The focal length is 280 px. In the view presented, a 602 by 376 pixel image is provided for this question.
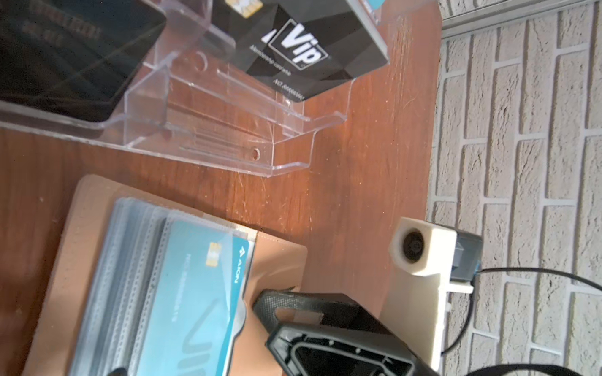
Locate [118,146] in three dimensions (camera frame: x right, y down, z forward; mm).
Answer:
(-75, -15, 110)

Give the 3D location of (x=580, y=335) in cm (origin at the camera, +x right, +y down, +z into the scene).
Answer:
(50.6, 25.5, 55.1)

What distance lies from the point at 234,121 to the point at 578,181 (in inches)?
27.20

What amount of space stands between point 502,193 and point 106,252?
2.400 feet

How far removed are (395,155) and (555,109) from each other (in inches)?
15.63

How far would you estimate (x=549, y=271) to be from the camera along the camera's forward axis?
56.3 cm

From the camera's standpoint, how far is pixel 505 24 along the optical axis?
0.688 metres

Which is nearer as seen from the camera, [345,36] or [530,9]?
[345,36]

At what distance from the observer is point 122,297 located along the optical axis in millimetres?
103

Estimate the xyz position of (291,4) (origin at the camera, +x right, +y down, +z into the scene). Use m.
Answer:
(-0.004, -0.059, 0.106)

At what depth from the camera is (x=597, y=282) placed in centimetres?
55.1

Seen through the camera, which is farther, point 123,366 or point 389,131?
point 389,131

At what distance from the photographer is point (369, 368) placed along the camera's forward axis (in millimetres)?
159

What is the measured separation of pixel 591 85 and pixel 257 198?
0.718 metres

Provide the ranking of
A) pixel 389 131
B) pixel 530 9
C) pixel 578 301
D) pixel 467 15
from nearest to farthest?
pixel 389 131, pixel 578 301, pixel 530 9, pixel 467 15

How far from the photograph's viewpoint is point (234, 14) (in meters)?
0.105

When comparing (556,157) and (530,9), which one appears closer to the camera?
(556,157)

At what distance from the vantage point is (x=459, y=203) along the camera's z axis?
2.234ft

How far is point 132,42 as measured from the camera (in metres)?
0.080

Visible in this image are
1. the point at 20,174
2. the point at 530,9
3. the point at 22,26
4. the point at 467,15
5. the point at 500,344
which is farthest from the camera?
the point at 467,15

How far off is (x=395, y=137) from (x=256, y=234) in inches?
13.08

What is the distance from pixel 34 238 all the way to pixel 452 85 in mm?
807

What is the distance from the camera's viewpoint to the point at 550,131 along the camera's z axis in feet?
2.032
